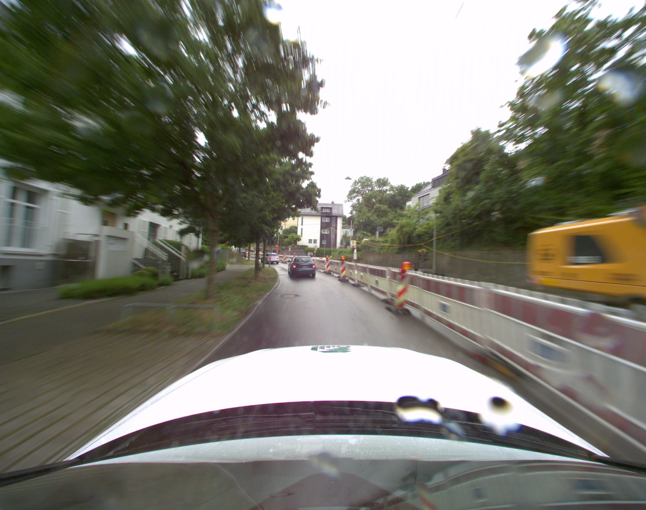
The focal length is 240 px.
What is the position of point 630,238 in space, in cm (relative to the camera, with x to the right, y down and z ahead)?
(397, -20, 317)

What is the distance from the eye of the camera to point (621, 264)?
10.7 feet

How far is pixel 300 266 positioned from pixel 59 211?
10.8 metres

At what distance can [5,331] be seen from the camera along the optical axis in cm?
418

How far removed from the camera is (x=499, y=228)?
1291 cm

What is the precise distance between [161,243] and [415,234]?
1836cm

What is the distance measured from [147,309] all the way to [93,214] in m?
7.75

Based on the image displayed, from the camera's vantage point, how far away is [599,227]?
3570 mm

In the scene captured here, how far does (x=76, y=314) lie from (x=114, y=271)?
5230mm

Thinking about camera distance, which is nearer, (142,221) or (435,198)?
(142,221)

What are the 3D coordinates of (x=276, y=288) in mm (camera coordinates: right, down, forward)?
(-2190, 1496, 10373)

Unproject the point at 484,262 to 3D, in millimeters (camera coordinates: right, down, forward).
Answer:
(9261, 518, 14226)

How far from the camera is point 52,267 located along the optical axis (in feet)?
29.1

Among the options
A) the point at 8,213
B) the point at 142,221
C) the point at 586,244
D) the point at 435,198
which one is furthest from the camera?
the point at 435,198

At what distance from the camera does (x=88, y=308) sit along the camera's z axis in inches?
230

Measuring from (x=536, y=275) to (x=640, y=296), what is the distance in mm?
1721

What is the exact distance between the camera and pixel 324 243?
53.0 meters

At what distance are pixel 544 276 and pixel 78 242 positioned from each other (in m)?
14.8

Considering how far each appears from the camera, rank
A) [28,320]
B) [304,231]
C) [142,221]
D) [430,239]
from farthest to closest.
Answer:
[304,231]
[430,239]
[142,221]
[28,320]

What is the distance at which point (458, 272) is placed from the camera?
1622 centimetres

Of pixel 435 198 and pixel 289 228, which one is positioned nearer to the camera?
pixel 435 198

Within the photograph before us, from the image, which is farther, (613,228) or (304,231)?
(304,231)

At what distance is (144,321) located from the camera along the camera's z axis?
470 cm
